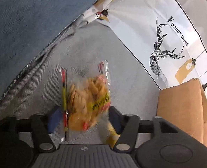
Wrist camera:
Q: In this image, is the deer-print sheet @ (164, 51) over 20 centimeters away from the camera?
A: yes
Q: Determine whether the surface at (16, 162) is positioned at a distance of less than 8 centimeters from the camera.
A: yes
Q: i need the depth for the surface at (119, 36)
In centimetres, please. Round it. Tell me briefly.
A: It's roughly 34 centimeters from the lens.
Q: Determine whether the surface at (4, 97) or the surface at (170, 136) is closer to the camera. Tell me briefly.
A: The closer one is the surface at (170, 136).
